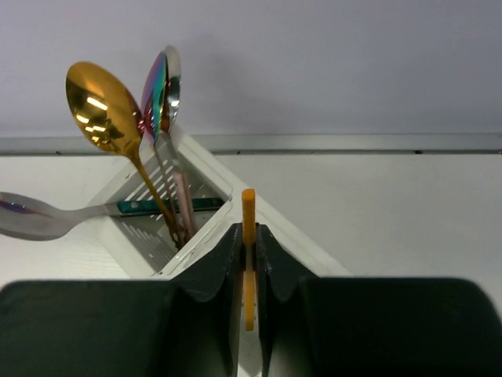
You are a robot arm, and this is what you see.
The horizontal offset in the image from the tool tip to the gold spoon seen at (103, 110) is 102 mm to the left.
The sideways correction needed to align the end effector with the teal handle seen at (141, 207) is 89 mm to the left.
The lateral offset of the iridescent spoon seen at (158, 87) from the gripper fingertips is 65 mm to the left.
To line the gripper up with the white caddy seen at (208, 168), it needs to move 31 mm to the left.
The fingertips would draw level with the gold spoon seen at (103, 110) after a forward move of 98 mm.
